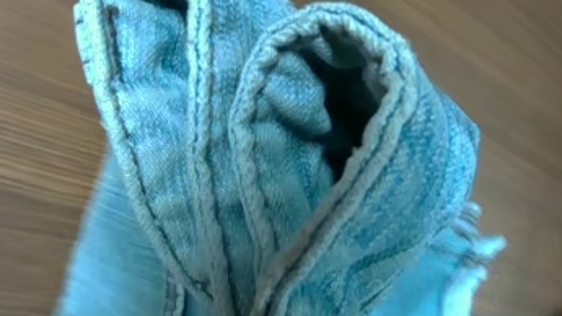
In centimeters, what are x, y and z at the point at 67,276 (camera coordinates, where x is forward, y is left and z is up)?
(27.5, 11.1, -6.2)

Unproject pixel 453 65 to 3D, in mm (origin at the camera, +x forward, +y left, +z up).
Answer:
(442, -144, 77)

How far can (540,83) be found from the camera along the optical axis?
509mm

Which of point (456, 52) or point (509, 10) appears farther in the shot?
point (509, 10)

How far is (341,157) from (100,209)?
21.2cm

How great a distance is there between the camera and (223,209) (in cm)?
9.4

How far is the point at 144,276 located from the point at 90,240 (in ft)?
0.12

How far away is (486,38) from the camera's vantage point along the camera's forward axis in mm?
466

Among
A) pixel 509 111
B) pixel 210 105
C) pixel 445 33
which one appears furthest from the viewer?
pixel 509 111

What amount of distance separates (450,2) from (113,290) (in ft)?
1.14

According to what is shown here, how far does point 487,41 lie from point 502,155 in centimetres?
10.2

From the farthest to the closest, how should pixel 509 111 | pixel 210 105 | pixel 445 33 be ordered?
pixel 509 111 > pixel 445 33 > pixel 210 105

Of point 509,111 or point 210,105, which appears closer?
point 210,105

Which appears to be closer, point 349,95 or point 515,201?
point 349,95

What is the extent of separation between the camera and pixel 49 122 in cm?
27.5

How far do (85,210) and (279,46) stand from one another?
0.728ft

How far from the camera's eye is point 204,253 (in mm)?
94

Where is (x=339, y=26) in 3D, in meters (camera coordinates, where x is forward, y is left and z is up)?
(0.091, -0.010, 0.022)

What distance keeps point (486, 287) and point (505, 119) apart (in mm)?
152

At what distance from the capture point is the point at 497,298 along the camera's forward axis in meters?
0.46

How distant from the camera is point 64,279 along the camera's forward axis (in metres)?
0.27

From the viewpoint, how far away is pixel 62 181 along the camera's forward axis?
27.6cm

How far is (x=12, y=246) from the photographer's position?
26.2cm
